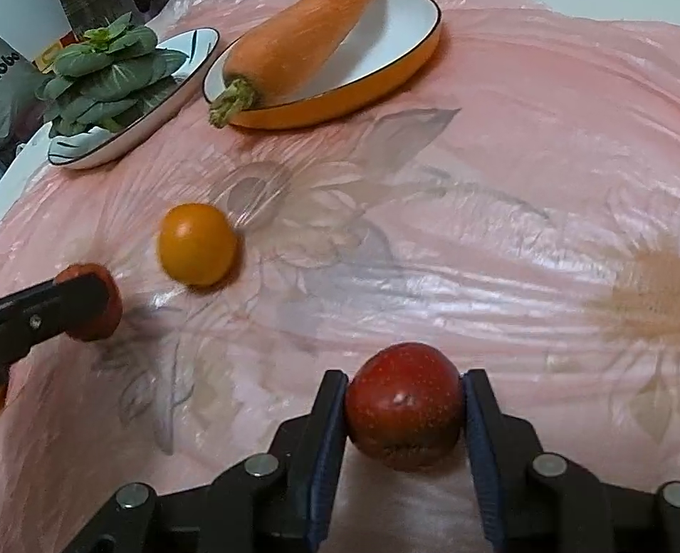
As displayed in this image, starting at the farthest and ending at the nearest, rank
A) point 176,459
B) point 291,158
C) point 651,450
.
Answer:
point 291,158, point 176,459, point 651,450

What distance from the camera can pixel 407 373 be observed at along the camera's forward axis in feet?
0.332

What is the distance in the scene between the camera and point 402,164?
0.194 m

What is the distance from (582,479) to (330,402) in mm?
58

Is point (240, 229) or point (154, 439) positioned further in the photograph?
point (240, 229)

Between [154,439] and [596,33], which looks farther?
[596,33]

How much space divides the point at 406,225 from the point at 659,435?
0.122 m

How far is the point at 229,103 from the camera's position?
0.740ft

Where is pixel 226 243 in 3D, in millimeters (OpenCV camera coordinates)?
(-49, -14, 183)

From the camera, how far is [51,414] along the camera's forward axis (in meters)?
0.181

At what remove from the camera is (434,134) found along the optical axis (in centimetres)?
19.9

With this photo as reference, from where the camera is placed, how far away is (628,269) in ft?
0.427

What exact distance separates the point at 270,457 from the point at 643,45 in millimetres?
273

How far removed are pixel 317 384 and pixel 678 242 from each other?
0.143 metres

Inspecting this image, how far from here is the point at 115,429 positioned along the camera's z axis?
0.544 ft

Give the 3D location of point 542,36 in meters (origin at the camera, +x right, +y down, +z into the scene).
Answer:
(0.118, -0.147, 0.216)

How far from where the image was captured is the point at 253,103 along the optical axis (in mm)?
236

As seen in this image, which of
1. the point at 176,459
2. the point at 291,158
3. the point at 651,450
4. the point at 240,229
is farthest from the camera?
the point at 291,158

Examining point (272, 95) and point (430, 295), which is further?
point (272, 95)

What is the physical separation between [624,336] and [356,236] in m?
0.110

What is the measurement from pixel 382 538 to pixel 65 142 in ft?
1.358

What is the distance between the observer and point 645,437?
0.102 metres

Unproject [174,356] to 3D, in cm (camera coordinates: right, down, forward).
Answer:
(-7.2, 3.4, 17.7)
